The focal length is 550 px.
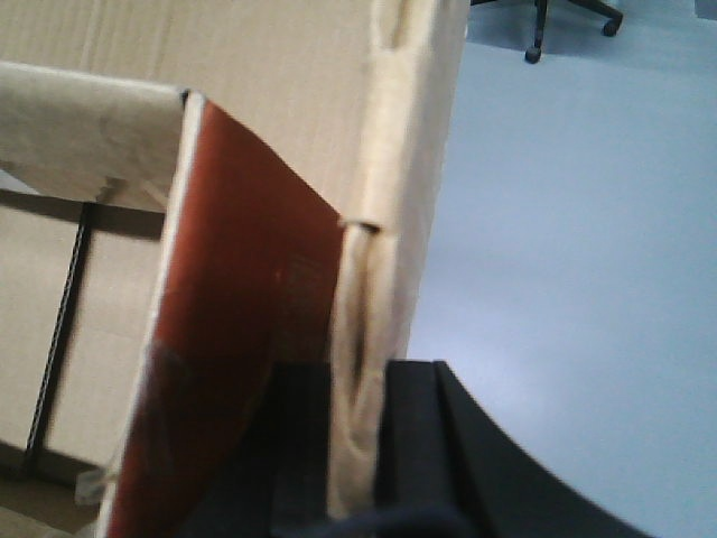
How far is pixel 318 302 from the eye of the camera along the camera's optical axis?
0.692ft

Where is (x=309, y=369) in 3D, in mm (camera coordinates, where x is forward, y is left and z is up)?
(103, 9, -22)

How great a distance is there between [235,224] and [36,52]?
0.727 feet

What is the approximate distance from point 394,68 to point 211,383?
0.088 m

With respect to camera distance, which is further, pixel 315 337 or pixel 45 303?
pixel 45 303

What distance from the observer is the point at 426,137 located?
127mm

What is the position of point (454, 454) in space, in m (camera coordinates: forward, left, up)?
(0.083, -0.014, -0.031)

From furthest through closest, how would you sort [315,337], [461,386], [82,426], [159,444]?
[82,426] → [315,337] → [159,444] → [461,386]

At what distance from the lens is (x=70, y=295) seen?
269 mm

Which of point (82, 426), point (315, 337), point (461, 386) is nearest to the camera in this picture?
point (461, 386)

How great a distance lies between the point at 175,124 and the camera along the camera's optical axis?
0.475ft

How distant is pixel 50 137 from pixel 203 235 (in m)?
0.092

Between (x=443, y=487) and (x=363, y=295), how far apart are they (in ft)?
0.119

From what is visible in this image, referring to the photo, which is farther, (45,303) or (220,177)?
(45,303)

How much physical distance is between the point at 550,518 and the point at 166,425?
90 mm

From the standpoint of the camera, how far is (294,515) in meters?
0.075

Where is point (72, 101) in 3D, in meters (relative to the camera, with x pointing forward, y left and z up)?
(0.153, 0.079, 0.041)

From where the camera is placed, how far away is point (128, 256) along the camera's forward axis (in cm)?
27.1

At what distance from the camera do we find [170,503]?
0.425 ft

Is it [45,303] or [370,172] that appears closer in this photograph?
[370,172]

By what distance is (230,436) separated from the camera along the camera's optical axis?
156 millimetres

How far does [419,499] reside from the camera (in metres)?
0.075
